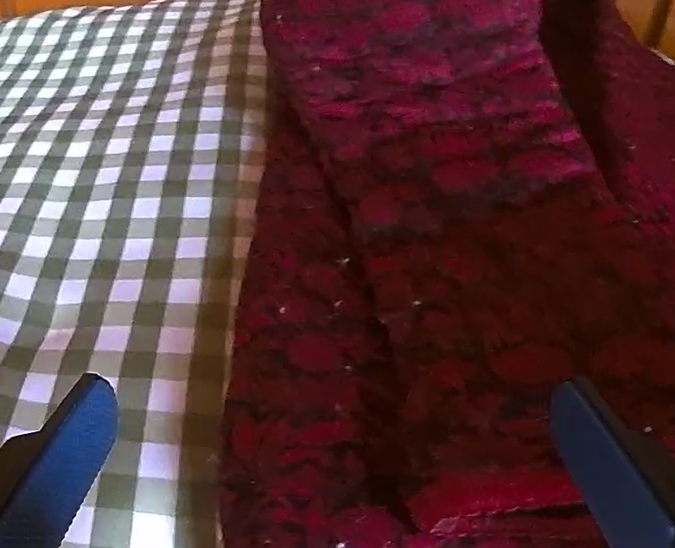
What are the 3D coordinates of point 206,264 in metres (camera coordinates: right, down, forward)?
(-0.060, -0.004, 0.241)

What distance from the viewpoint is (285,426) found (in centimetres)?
16.7

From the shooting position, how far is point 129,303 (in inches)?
8.70

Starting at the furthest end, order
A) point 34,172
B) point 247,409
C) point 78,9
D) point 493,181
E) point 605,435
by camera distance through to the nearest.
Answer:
point 78,9
point 34,172
point 493,181
point 247,409
point 605,435

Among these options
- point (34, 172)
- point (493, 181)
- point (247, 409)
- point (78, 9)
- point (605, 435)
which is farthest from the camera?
point (78, 9)

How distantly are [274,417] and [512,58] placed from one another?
19.4 cm

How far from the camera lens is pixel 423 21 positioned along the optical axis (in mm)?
238

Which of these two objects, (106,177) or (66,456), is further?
(106,177)

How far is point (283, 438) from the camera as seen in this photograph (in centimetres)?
16.3

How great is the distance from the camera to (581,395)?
9.4 centimetres

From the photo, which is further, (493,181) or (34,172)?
(34,172)

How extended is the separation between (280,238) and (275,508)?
116mm

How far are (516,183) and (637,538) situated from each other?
0.170 metres

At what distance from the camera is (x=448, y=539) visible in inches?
5.51

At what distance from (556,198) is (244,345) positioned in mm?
140

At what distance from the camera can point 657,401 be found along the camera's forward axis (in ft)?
0.508

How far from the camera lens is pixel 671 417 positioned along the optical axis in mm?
152

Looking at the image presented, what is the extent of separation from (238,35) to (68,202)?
0.206 m

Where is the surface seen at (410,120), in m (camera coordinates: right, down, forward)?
(0.034, -0.070, 0.238)

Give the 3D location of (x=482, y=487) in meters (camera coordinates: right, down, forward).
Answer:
(0.039, 0.059, 0.135)

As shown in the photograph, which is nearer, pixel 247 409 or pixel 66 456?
pixel 66 456

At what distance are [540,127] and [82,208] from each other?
232 mm

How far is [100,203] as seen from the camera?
0.865ft
